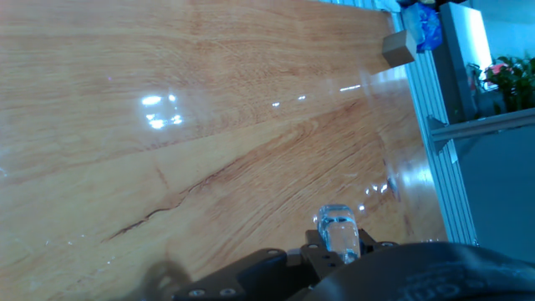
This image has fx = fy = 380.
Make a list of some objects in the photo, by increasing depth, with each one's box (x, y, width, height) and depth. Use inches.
- brown cardboard box: [382, 30, 35, 38], 29.8 in
- blue plastic bag: [402, 3, 40, 50], 35.7 in

